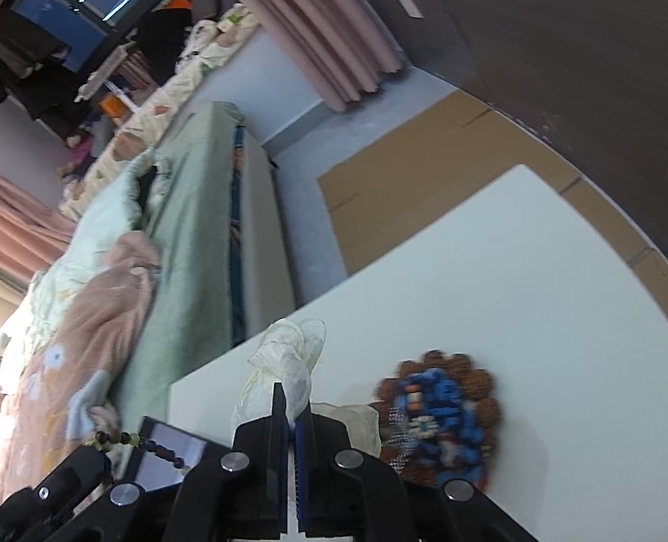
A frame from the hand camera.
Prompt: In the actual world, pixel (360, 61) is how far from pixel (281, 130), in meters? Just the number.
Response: 0.538

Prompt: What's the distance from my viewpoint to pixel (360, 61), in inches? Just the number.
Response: 54.2

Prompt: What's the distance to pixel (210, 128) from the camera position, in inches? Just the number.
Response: 44.0

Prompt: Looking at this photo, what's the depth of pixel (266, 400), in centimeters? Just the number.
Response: 11.3

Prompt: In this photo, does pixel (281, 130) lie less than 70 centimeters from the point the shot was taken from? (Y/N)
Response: N

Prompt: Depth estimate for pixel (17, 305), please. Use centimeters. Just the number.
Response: 174.3

